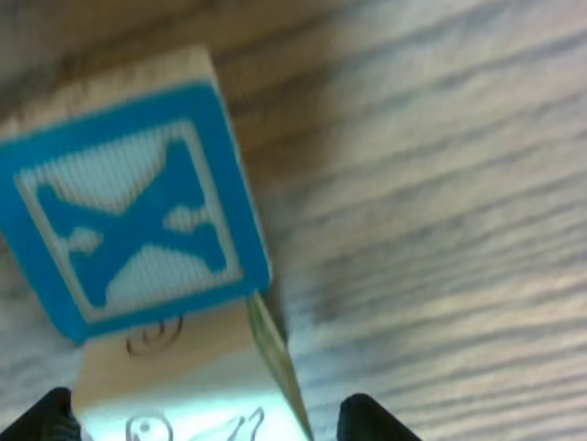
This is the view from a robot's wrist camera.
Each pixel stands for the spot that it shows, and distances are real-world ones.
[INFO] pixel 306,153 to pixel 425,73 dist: 2.4 centimetres
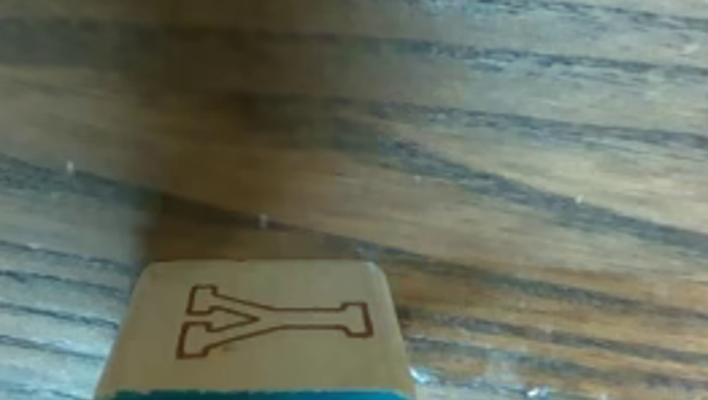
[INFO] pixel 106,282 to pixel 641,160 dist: 6.7 centimetres
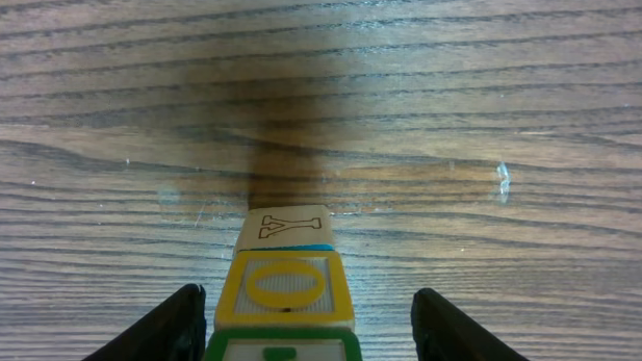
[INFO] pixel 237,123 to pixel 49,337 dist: 12.1 centimetres
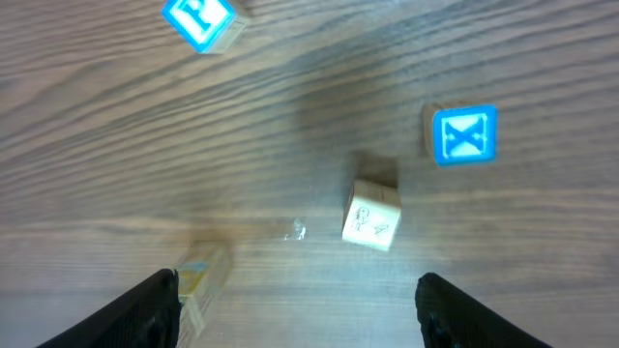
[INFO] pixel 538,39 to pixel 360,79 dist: 9.6 centimetres
